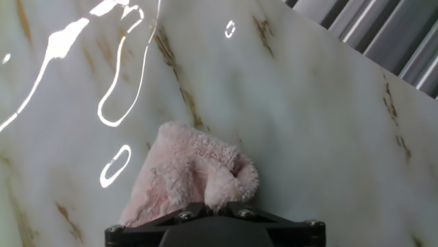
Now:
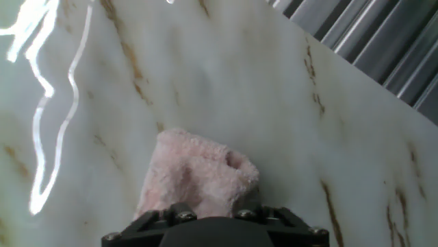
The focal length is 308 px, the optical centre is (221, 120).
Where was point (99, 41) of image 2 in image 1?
[158, 89]
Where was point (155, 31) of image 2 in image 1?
[217, 75]
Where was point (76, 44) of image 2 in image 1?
[135, 93]
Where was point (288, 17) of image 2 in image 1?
[361, 52]
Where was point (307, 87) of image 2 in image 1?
[389, 129]
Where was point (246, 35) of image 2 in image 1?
[315, 74]
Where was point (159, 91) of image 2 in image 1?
[223, 140]
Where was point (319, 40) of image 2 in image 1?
[397, 75]
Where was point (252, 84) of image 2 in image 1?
[325, 128]
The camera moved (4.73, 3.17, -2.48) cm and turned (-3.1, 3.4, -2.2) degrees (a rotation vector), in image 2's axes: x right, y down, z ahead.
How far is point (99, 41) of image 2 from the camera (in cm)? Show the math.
In image 1: (158, 89)
Lens distortion: small
With the camera's turn undone = (158, 89) rotated by (3.1, -3.4, 2.2) degrees = (140, 69)
Parallax in x = 140 - 99 = 41 px
Pixels from centre = 140 - 221 = -81 px
Depth = (focal length × move right - pixels from centre × move ahead) / parallax = (308 × 4.73 - (-81) × (-2.48)) / 41 = (1456.84 - 200.88) / 41 = 1255.96 / 41 = 30.6 cm
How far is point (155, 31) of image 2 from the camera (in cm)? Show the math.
In image 1: (217, 75)
Lens distortion: small
With the camera's turn undone = (217, 75) rotated by (3.1, -3.4, 2.2) degrees = (201, 57)
Parallax in x = 201 - 155 = 46 px
Pixels from centre = 201 - 221 = -20 px
Depth = (focal length × move right - pixels from centre × move ahead) / parallax = (308 × 4.73 - (-20) × (-2.48)) / 46 = (1456.84 - 49.6) / 46 = 1407.24 / 46 = 30.6 cm
